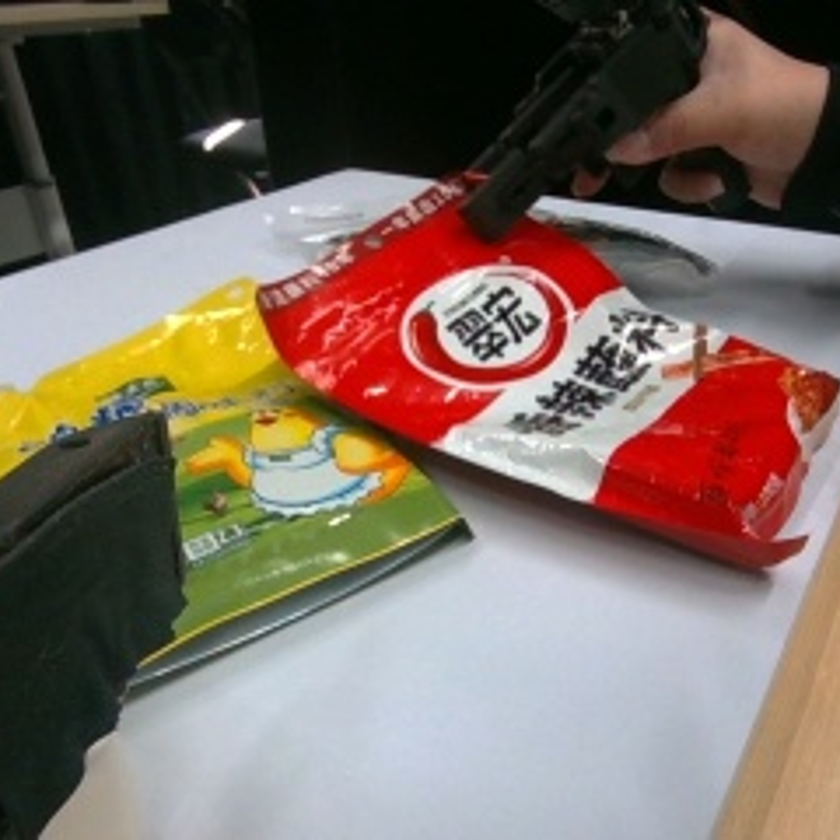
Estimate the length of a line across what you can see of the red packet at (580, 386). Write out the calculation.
Real span ≈ 20.4 cm
Edge pixels: (332, 252), (793, 502)
Span in pixels = √((793 - 332)² + (502 - 252)²) = 524 px
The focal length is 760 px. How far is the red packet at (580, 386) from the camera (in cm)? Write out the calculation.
Distance = focal length · real span / span in pixels = 760 · 20.4 / 524 = 29.6 cm
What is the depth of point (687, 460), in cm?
24.8
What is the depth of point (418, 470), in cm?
26.3
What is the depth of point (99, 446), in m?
0.074
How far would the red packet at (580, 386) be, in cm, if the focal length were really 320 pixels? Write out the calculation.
Distance = focal length · real span / span in pixels = 320 · 20.4 / 524 = 12.5 cm
